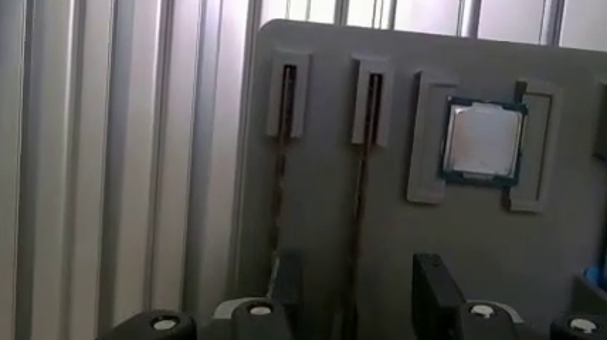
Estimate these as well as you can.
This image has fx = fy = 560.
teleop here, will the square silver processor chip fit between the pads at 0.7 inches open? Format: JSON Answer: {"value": false}
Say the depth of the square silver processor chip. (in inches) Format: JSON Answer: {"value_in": 9.7}
